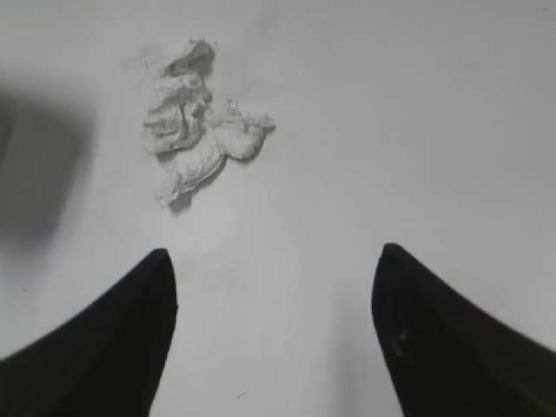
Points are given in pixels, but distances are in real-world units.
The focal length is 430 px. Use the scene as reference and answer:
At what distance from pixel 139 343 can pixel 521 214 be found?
0.30 meters

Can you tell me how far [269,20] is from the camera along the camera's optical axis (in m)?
0.38

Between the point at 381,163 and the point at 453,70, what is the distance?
0.10m

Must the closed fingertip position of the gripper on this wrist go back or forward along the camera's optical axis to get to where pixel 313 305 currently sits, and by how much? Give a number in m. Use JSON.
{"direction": "forward", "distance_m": 0.188}

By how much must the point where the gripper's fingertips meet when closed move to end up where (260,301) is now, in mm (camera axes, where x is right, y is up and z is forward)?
(-13, -55, 194)

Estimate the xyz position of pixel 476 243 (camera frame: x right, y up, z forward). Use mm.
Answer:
(140, -36, 305)

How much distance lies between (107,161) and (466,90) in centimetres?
29.9

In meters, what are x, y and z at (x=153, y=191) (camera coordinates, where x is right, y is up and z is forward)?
(-0.103, 0.001, 0.348)

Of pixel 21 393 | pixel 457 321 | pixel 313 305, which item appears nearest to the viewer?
pixel 21 393

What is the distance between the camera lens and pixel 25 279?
1.138ft

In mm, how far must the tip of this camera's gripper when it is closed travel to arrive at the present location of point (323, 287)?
198

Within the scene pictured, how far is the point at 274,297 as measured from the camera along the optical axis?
0.32 meters

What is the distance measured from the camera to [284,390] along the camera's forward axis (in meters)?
0.30

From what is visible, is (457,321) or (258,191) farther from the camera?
(258,191)

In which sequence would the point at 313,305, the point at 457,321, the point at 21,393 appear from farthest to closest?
the point at 313,305
the point at 457,321
the point at 21,393

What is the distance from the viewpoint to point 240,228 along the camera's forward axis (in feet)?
1.09

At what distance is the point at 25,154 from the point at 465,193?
363 millimetres

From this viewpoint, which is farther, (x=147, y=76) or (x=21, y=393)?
(x=147, y=76)

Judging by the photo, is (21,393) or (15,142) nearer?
(21,393)

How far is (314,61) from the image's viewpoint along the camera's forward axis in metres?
0.36

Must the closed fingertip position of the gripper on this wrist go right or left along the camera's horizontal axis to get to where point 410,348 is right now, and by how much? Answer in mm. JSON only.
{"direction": "right", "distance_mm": 30}

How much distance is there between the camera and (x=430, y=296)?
90 millimetres

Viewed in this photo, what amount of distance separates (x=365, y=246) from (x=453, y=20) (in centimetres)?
20.7

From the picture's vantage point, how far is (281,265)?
12.58 inches

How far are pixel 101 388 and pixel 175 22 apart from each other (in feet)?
1.23

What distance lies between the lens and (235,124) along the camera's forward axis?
0.34m

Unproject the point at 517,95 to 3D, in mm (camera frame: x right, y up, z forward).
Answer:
(184, 76, 334)
